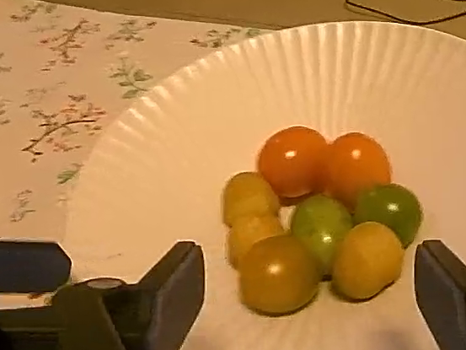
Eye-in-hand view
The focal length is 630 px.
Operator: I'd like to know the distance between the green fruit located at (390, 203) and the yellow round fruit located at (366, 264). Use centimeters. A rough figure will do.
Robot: 3cm
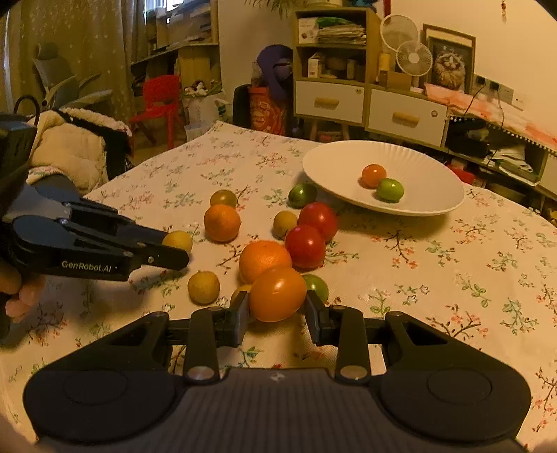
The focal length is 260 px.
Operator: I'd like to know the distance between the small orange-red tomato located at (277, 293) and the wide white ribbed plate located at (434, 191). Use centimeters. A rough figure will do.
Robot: 27cm
